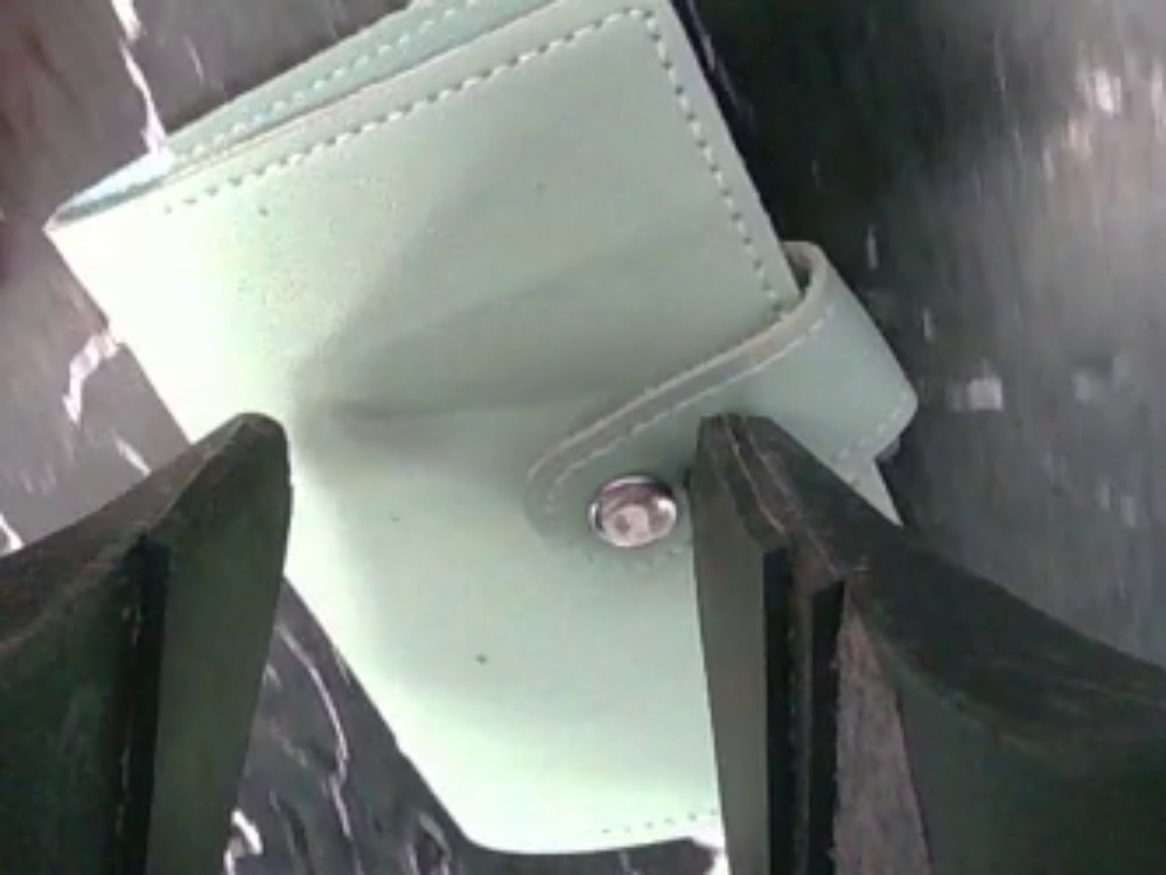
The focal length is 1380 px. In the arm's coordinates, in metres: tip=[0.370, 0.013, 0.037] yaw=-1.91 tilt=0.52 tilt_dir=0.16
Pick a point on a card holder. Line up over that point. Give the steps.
Card holder: pixel (439, 344)
Going straight down, the gripper lands at: (500, 418)
Error right in the picture: about -0.006 m
Error up in the picture: about 0.008 m
Picture right, in the arm's axes = (cos(yaw), sin(yaw)) = (cos(-1.91), sin(-1.91)) = (-0.333, -0.943)
Picture up, in the arm's axes = (-sin(yaw), cos(yaw)) = (0.943, -0.333)
Move = error right * picture right + error up * picture up = -0.006 * (-0.333, -0.943) + 0.008 * (0.943, -0.333) = (0.010, 0.003) m
Target = tip + move = (0.370, 0.013) + (0.010, 0.003) = (0.380, 0.016) m
Distance to move = sqrt(0.010^2 + 0.003^2) = 0.010 m
Lined up already (within 0.02 m)? 0.010 < 0.02, so yes
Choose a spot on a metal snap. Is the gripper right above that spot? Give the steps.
Metal snap: pixel (632, 509)
Going straight down, the gripper lands at: (500, 418)
Error right in the picture: about 0.015 m
Error up in the picture: about -0.010 m
Picture right, in the arm's axes = (cos(yaw), sin(yaw)) = (cos(-1.91), sin(-1.91)) = (-0.333, -0.943)
Picture up, in the arm's axes = (-sin(yaw), cos(yaw)) = (0.943, -0.333)
Move = error right * picture right + error up * picture up = 0.015 * (-0.333, -0.943) + (-0.010) * (0.943, -0.333) = (-0.014, -0.011) m
Target = tip + move = (0.370, 0.013) + (-0.014, -0.011) = (0.356, 0.002) m
Distance to move = sqrt((-0.014)^2 + (-0.011)^2) = 0.018 m
Lined up (within 0.02 m)? 0.018 < 0.02, so yes
